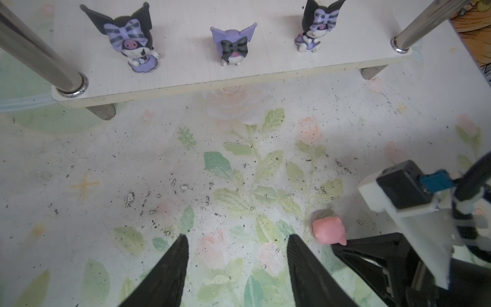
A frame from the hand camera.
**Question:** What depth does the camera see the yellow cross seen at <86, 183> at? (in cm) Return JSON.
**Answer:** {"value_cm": 22.6}

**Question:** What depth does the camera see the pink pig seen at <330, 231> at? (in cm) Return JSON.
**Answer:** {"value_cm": 23.2}

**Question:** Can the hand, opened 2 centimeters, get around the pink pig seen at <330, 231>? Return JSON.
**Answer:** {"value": false}

